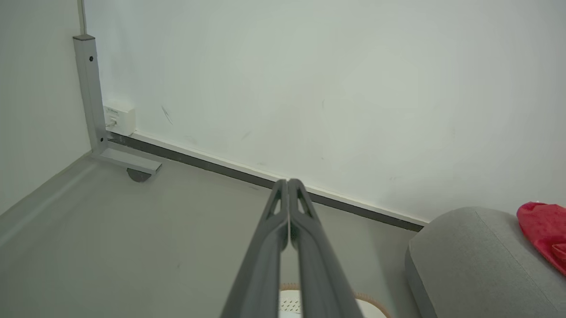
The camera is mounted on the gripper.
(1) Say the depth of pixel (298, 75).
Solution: Its depth is about 60.9 cm.
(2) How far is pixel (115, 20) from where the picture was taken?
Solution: Estimated at 55.2 cm.
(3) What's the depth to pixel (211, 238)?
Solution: I'd estimate 60.5 cm.
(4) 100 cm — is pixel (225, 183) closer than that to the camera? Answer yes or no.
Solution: yes
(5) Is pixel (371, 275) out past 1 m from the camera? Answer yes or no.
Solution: no
